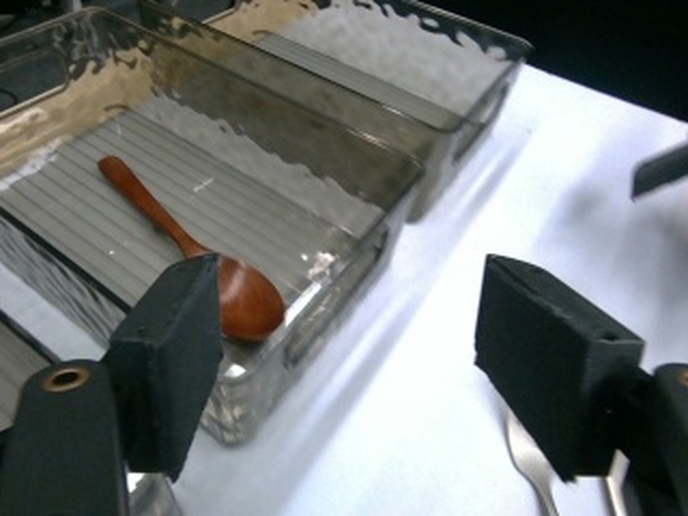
Comparing pixel (151, 241) and the spoon at pixel (248, 302), the smaller distance from the camera belongs to the spoon at pixel (248, 302).
Between pixel (626, 381) and pixel (385, 181), the one that lies farther from the camera is pixel (385, 181).
Pixel (265, 158) appears at a camera distance of 12 inches.
In camera coordinates, pixel (512, 293) has a depth of 3 inches.
